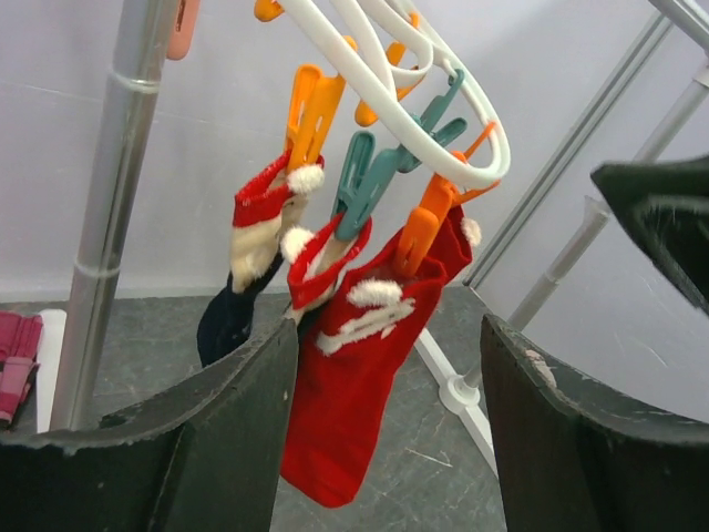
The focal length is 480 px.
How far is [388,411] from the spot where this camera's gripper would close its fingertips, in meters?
0.534

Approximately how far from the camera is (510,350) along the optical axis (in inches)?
4.26

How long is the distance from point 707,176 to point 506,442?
0.850 ft

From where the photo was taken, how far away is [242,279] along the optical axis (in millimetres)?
233

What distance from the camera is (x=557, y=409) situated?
0.252 feet

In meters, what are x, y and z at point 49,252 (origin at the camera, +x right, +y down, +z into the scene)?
(-0.339, -0.015, 0.560)

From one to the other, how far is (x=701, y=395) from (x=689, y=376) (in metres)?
0.032

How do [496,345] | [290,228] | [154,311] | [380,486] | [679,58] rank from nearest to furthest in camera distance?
[496,345] < [290,228] < [380,486] < [154,311] < [679,58]

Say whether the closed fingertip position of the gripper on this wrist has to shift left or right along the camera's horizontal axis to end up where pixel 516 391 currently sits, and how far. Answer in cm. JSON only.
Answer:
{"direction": "right", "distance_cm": 2.4}

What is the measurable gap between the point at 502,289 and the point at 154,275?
2.233ft

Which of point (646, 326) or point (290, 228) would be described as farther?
point (646, 326)

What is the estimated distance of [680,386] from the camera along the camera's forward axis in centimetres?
73.1

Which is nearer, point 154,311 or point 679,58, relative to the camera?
point 154,311

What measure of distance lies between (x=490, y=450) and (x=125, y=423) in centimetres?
65.8

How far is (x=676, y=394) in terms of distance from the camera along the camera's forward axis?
73.6cm

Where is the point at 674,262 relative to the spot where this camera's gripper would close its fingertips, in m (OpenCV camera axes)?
(0.162, -0.021, 0.095)

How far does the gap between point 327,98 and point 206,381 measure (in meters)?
0.181

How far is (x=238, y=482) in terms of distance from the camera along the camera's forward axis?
0.302ft

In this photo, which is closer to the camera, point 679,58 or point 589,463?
point 589,463

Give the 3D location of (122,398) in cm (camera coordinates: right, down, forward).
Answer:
(-23.9, 13.7, 51.5)

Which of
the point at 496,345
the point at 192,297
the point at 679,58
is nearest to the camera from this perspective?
the point at 496,345

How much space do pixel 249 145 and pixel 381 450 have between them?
16.03 inches

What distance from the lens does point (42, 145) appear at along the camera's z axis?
48.7 centimetres

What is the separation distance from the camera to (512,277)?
0.986 metres

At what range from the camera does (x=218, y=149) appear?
57.4cm

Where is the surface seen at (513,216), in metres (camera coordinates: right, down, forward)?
(0.327, -0.101, 0.961)

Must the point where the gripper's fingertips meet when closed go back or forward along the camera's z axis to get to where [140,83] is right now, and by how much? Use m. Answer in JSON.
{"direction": "forward", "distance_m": 0.078}
